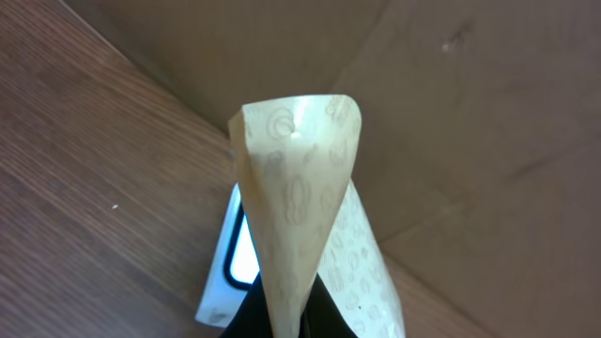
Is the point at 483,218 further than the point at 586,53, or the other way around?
the point at 483,218

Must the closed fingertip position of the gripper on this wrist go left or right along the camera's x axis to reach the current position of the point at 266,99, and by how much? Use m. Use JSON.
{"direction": "left", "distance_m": 0.030}

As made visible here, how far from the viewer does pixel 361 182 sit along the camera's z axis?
0.981ft

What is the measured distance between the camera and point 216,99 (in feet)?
1.100

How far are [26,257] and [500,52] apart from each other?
0.361 m

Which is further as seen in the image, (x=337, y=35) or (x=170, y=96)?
(x=170, y=96)

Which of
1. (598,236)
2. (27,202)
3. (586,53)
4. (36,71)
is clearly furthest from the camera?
(36,71)

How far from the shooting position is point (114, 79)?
0.342m

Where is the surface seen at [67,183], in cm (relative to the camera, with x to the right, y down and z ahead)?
(-21.1, 1.4, 27.5)

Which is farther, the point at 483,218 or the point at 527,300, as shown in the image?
the point at 527,300

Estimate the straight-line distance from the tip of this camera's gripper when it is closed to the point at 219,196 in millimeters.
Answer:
239

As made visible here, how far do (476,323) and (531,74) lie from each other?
1.021 feet

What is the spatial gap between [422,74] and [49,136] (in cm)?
33.3

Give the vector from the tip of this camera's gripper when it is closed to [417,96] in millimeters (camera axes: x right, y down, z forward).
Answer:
(82, -84, 113)

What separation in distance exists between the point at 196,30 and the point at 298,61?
0.112m

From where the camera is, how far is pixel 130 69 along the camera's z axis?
35.6 centimetres

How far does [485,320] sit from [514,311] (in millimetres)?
48

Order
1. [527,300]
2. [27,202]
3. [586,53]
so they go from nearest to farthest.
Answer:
[586,53]
[27,202]
[527,300]

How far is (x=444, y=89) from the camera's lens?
7.66 inches

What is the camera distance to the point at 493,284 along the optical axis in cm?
29.6

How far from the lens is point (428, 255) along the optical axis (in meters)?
0.319

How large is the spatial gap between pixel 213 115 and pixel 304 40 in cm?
16.9

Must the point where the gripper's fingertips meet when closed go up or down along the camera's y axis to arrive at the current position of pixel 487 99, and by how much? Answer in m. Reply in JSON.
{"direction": "up", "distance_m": 0.076}

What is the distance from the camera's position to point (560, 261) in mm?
236

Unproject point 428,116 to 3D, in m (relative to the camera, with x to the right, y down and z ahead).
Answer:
(0.092, -0.036, 0.214)

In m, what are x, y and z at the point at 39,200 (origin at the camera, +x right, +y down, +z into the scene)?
(-0.224, 0.028, 0.261)

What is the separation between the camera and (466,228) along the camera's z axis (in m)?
0.266
